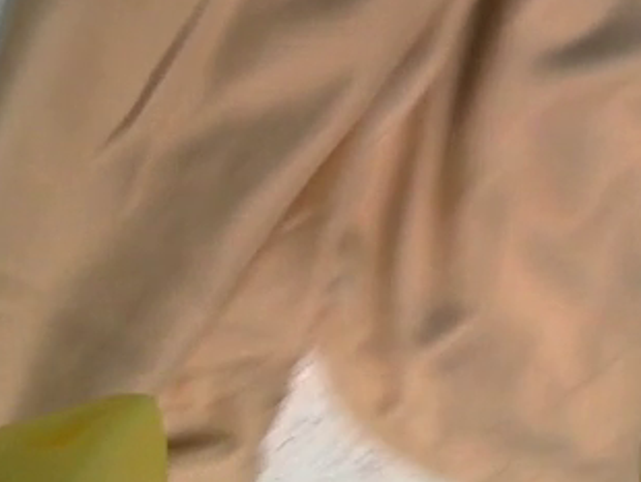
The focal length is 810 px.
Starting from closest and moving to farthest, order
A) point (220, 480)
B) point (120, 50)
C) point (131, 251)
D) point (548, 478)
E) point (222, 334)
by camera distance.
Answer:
point (120, 50) < point (131, 251) < point (222, 334) < point (220, 480) < point (548, 478)

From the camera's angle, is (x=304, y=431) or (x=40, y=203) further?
(x=304, y=431)

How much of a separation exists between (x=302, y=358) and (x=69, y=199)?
0.084m

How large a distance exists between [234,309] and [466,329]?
0.256 feet

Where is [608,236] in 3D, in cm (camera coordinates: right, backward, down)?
(9.5, -25.9, -0.1)

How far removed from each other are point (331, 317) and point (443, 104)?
0.225 feet

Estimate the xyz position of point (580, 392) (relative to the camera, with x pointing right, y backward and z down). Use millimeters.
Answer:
(95, -295, 55)

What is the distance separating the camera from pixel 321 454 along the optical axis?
26.1 centimetres

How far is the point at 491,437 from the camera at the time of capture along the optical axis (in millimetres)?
289

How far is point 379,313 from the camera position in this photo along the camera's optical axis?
0.239 m

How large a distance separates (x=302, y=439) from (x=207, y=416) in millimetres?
35

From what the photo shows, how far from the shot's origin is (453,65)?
0.671ft

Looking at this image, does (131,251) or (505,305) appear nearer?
(131,251)

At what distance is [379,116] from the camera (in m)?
0.205

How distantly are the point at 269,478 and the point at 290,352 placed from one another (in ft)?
0.156

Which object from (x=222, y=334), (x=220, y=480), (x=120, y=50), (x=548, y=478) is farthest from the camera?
(x=548, y=478)

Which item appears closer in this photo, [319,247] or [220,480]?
[319,247]

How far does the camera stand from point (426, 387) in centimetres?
26.3

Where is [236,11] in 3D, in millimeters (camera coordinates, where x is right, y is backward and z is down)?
(-19, -178, -51)

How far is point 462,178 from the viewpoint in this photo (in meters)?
0.225

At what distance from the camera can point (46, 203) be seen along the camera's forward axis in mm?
186

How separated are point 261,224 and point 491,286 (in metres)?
0.082

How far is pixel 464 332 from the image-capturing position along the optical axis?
0.839 ft
